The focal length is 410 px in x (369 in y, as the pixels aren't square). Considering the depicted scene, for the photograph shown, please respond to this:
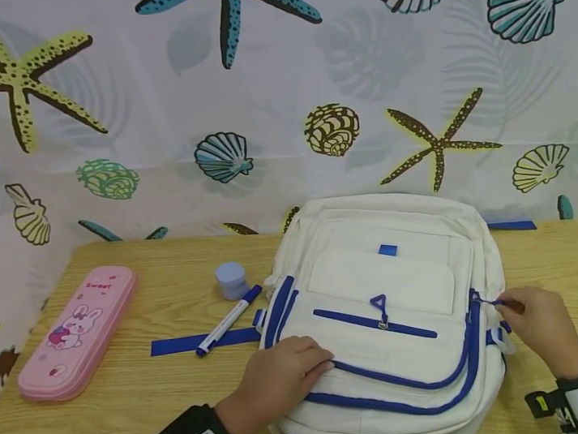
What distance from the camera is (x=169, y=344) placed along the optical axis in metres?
0.601

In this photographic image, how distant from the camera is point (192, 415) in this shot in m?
0.397

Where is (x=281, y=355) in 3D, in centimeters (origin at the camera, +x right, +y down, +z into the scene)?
(-0.7, 15.6, 41.3)

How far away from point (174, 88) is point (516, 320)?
0.537 metres

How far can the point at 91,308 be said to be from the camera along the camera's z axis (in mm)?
618

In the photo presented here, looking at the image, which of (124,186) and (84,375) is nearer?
(84,375)

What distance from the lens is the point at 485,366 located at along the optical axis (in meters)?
0.457

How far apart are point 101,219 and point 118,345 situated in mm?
241

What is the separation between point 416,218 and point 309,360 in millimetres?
336

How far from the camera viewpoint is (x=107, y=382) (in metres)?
0.576

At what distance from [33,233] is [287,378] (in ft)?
1.535

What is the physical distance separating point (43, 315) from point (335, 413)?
482 millimetres

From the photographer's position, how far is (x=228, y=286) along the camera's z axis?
0.631 m

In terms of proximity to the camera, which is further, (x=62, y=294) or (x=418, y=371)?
(x=62, y=294)

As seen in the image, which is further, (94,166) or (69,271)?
(69,271)

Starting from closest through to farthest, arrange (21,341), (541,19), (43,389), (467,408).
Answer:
(467,408)
(541,19)
(43,389)
(21,341)

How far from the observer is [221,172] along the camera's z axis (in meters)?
0.671

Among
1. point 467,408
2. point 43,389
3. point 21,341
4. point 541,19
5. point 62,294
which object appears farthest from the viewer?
point 62,294

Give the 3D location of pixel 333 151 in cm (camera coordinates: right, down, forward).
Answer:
(7.1, -11.4, 63.6)

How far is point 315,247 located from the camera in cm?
63.8

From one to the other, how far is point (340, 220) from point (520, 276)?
326 millimetres

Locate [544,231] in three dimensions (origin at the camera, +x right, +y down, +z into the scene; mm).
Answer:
(490, 30, 723)

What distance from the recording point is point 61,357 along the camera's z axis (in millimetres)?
562
